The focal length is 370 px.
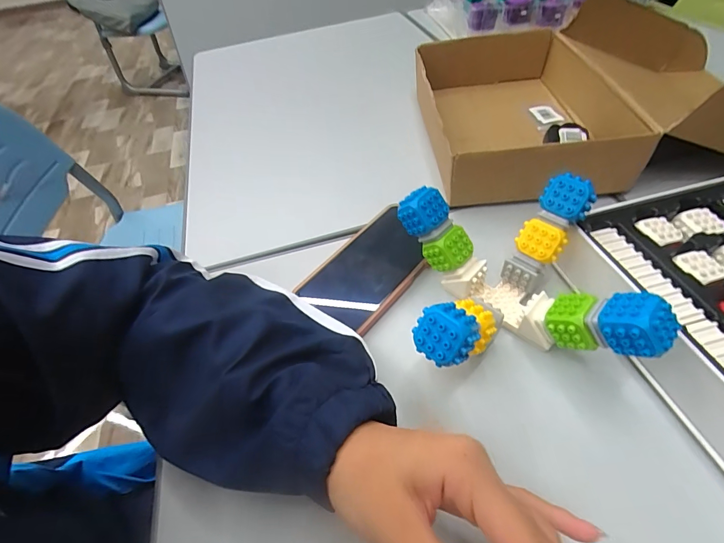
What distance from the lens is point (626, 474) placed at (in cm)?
27.0

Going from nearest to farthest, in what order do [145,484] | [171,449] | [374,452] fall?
1. [374,452]
2. [171,449]
3. [145,484]

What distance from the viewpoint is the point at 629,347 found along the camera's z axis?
0.768 feet

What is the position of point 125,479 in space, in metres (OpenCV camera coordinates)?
(-0.267, 0.235, 0.417)

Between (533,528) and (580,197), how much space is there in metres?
0.244

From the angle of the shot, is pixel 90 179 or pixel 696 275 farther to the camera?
pixel 90 179

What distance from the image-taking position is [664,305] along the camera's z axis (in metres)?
0.227

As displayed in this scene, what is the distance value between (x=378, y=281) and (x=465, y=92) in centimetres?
40.8

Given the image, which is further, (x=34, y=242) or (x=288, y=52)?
(x=288, y=52)

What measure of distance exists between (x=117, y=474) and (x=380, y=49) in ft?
3.231

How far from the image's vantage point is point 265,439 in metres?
0.213

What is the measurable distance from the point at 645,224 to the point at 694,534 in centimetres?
23.3

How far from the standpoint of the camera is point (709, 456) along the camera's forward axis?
25.6cm

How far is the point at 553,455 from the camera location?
0.284 meters

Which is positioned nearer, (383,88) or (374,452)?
(374,452)

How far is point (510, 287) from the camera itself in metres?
0.339

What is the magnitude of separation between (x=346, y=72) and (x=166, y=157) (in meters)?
1.162

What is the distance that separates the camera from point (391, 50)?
0.937 meters

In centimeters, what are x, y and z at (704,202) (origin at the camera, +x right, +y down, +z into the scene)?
(31.3, -6.3, 33.7)

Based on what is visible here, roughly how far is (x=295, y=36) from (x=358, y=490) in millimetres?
888

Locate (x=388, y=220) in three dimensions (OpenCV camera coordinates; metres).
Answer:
(0.029, -0.056, 0.409)

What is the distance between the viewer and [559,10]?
680 millimetres

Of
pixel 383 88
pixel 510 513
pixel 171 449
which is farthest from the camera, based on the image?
pixel 383 88
